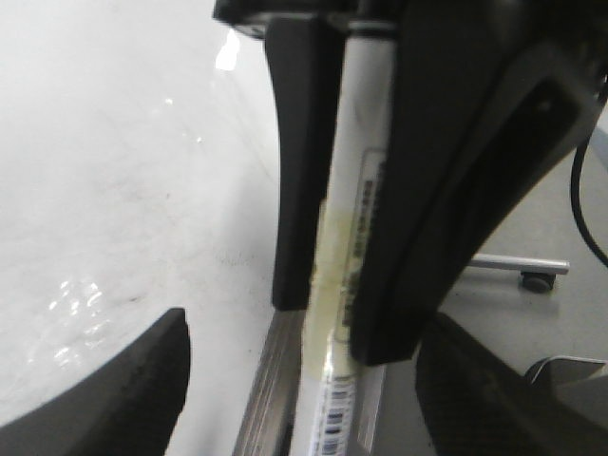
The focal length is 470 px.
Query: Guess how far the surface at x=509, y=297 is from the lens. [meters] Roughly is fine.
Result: 1.10 meters
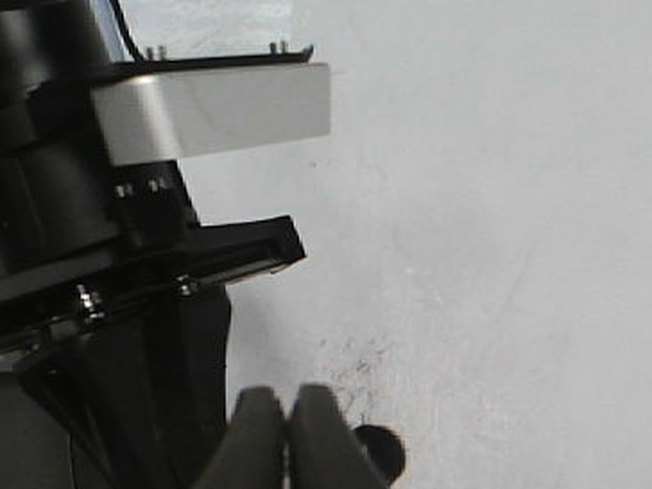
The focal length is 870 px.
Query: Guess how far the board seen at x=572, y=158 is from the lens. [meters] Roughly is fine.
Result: 0.40 meters
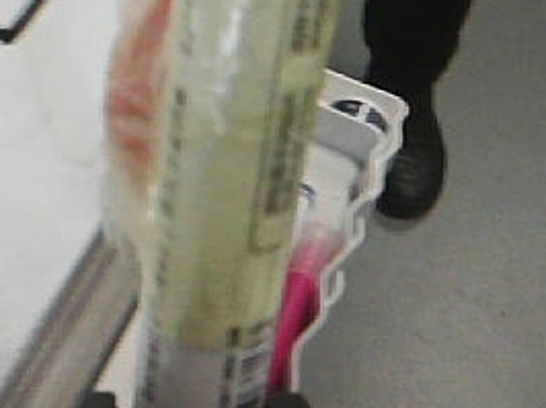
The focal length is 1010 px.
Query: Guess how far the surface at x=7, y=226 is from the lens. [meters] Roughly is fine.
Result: 0.23 meters
